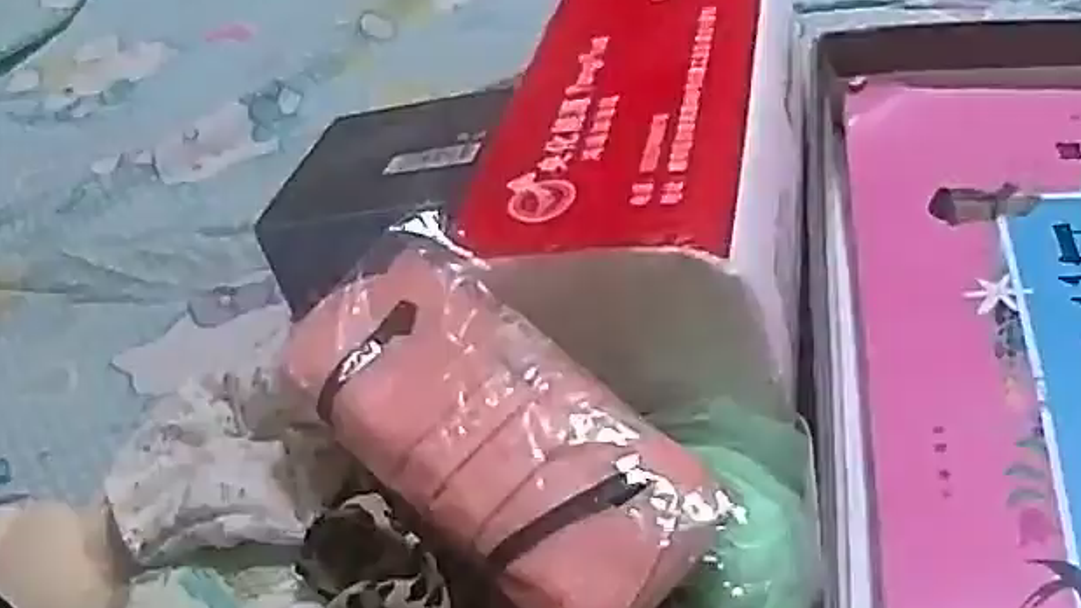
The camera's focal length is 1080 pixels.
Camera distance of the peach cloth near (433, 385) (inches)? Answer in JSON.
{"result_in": 8.2}
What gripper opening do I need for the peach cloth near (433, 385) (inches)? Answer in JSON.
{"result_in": 1.7}
